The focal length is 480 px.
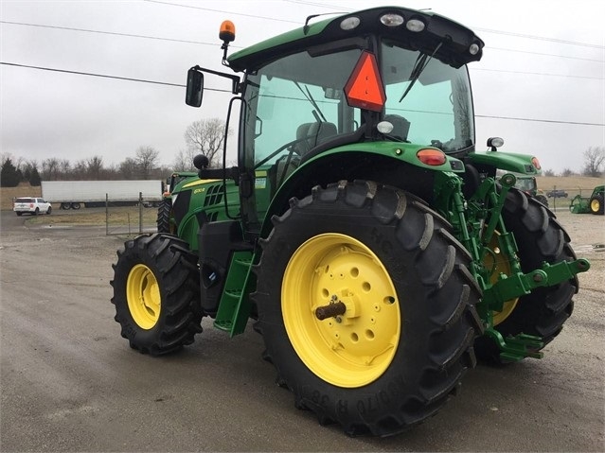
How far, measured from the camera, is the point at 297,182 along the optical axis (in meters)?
3.49

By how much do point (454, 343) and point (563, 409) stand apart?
4.41ft

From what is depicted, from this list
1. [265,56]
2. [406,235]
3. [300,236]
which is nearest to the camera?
[406,235]

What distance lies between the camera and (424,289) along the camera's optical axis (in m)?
2.54

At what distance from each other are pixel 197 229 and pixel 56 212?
144 ft

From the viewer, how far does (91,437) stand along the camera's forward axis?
9.86ft

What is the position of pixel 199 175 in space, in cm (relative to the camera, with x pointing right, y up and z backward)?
(-98, 48, -456)

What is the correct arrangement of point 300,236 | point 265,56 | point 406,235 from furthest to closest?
point 265,56
point 300,236
point 406,235

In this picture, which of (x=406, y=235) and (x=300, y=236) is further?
(x=300, y=236)

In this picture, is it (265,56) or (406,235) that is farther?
(265,56)

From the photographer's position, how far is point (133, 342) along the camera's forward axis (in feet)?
15.3

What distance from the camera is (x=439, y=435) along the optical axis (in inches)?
114

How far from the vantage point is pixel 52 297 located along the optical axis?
7352 millimetres

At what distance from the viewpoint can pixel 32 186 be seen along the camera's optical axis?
65.8 metres

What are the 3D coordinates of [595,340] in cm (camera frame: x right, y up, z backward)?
(290, -113, -476)

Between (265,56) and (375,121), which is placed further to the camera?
(265,56)

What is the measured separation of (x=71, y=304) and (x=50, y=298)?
0.73 meters

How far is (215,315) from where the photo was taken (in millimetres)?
4180

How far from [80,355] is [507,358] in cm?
383

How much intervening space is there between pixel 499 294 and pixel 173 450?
2200 mm

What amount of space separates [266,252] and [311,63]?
149 centimetres

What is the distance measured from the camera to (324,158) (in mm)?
3193

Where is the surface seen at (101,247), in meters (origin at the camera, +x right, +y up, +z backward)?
(-6.30, -0.65, -15.10)
